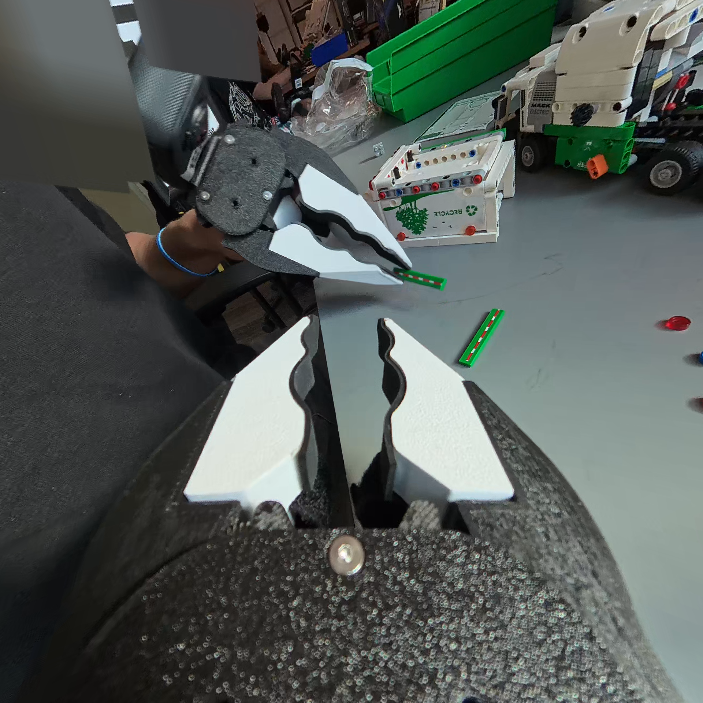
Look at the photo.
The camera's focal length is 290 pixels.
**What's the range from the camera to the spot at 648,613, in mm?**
98

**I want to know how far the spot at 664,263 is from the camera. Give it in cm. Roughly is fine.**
18

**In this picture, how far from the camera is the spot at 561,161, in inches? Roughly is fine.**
10

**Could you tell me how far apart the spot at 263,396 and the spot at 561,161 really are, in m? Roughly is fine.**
0.32

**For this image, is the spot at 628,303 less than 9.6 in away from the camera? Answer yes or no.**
Yes

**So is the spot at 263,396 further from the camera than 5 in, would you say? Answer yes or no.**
No

